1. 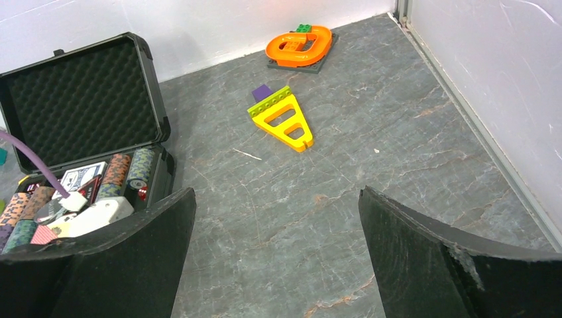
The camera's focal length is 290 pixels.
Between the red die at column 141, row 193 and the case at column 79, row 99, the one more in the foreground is the red die.
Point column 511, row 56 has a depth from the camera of 39.4 cm.
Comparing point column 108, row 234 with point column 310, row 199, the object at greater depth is point column 310, row 199.
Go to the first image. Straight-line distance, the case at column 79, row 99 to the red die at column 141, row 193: 25.4 cm.
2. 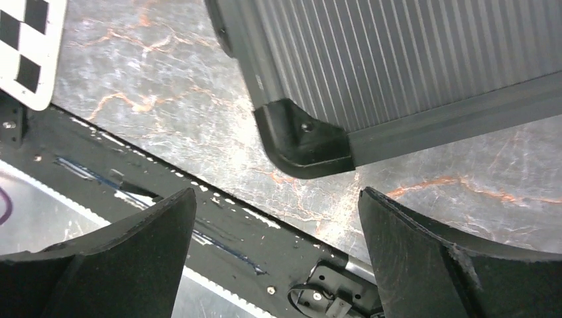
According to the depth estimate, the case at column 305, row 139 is 16.3 cm from the camera.
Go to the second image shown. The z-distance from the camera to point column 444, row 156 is 24.0 cm.
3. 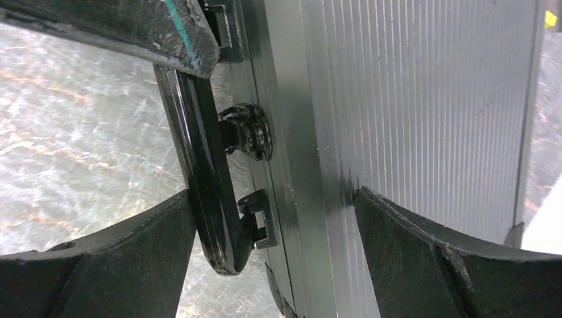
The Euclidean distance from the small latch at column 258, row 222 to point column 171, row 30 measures 11.5 cm.
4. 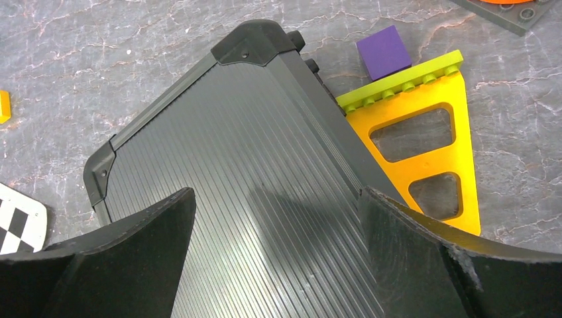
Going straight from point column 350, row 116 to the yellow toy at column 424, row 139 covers 6.3 cm.
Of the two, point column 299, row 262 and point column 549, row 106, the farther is point column 549, row 106.
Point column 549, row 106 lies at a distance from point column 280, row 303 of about 23.6 cm.
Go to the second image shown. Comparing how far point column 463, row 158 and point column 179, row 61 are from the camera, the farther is point column 179, row 61.
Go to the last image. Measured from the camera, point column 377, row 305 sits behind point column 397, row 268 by 4.5 cm.
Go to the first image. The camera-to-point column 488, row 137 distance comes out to 45.7 cm.
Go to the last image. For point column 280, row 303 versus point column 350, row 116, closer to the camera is point column 280, row 303.
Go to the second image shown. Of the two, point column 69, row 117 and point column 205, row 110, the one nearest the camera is point column 205, row 110.
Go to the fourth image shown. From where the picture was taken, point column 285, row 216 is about 17.0 cm away.
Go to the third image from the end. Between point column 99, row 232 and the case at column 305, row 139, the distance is 10.8 cm.
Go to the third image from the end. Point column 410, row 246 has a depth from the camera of 9.2 cm.
